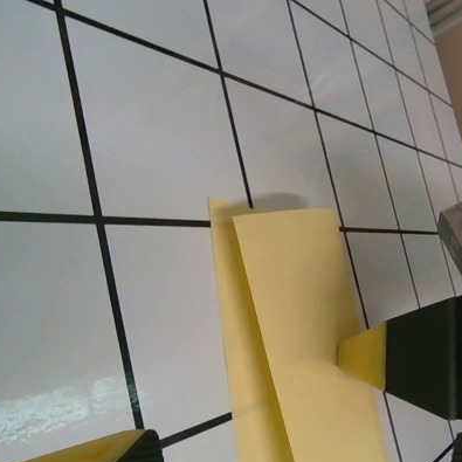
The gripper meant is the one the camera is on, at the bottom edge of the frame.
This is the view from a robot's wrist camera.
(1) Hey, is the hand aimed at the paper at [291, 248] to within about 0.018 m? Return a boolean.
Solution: False
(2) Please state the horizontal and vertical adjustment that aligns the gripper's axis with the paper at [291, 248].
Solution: 0.008 m to the left / 0.033 m down
